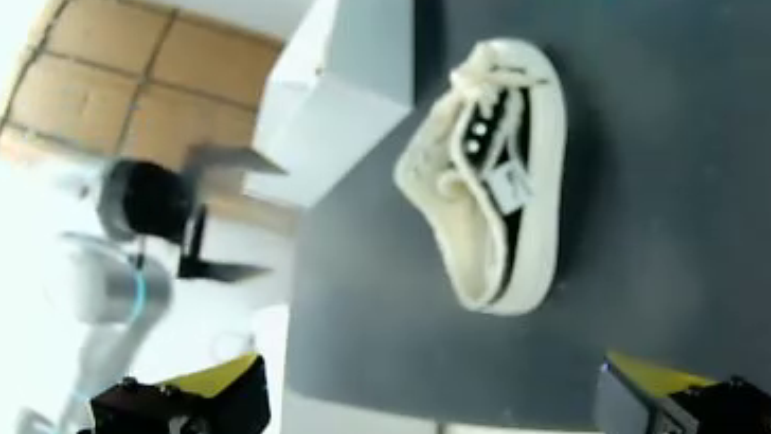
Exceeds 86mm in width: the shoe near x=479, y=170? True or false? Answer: True
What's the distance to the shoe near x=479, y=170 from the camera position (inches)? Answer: Approximately 13.0in.
